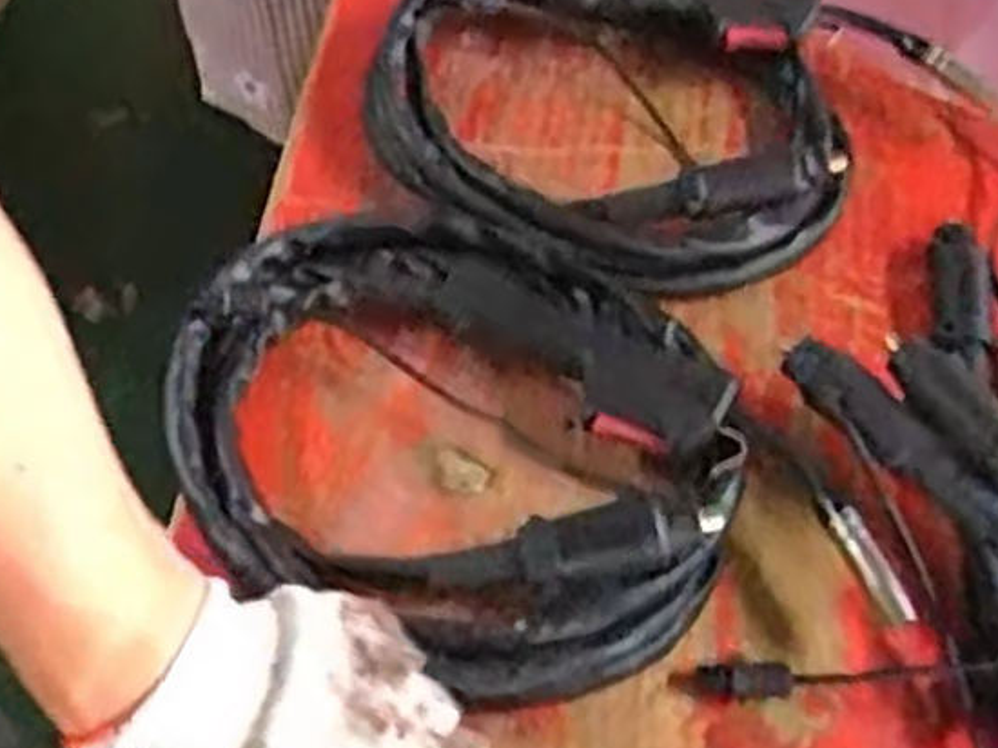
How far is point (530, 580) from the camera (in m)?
0.622
